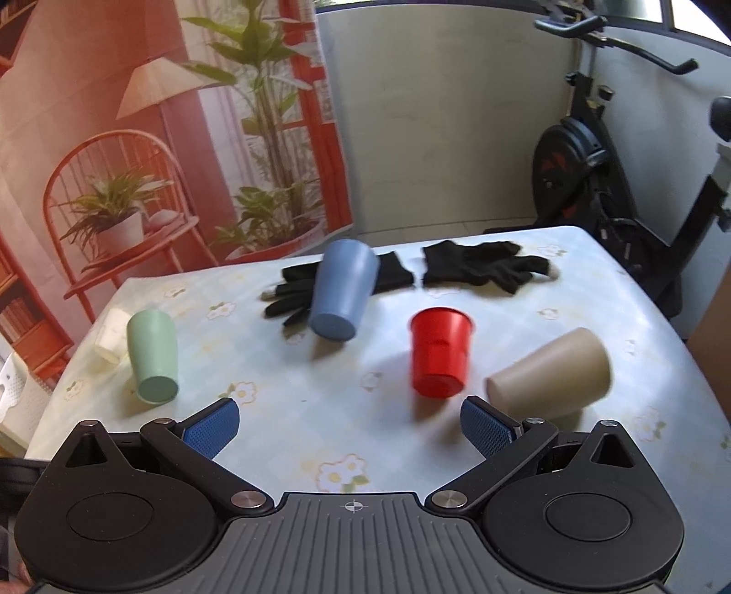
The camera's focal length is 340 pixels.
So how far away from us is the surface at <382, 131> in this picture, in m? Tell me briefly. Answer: Estimated at 1.130 m.
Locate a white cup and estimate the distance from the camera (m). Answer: <110, 341>, 0.372 m
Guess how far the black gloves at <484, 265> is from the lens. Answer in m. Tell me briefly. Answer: It's 0.402 m away.
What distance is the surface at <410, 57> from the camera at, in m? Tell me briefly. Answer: About 0.929 m.
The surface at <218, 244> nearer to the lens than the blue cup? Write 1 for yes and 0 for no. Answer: 0
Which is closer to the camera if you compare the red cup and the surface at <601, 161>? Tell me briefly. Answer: The red cup, by the look of it.
